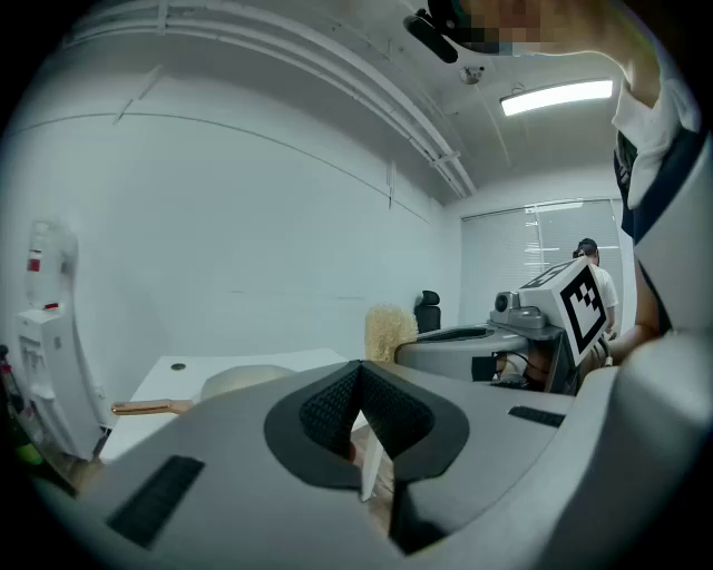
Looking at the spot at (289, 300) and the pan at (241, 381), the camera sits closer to the pan at (241, 381).
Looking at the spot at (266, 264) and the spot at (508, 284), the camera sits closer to the spot at (266, 264).
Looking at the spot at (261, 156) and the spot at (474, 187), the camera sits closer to the spot at (261, 156).
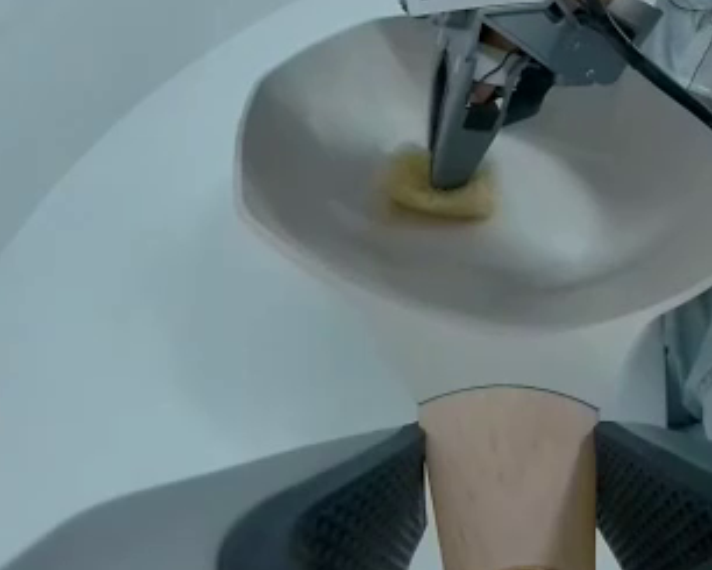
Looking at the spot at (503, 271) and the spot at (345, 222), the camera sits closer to the spot at (503, 271).
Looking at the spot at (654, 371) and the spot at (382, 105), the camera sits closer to the spot at (654, 371).
